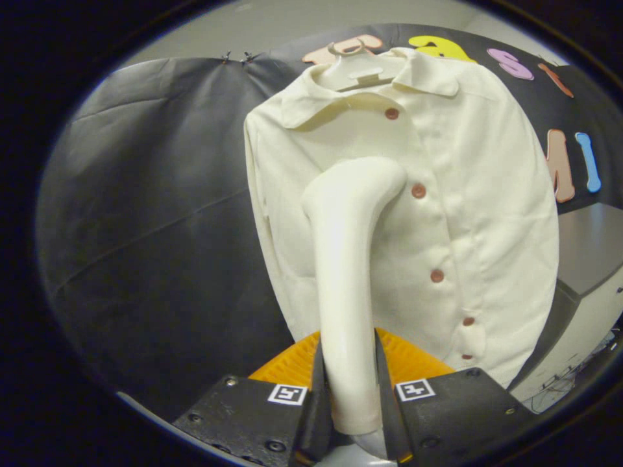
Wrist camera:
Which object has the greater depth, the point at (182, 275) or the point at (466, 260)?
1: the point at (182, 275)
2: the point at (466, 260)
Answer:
1
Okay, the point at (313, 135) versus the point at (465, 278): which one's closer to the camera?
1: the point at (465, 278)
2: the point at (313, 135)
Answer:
1
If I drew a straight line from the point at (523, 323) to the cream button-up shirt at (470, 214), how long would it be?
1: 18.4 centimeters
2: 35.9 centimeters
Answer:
1
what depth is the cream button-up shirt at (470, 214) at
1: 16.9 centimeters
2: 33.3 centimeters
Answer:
1
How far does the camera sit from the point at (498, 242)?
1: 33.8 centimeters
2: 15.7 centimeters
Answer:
2
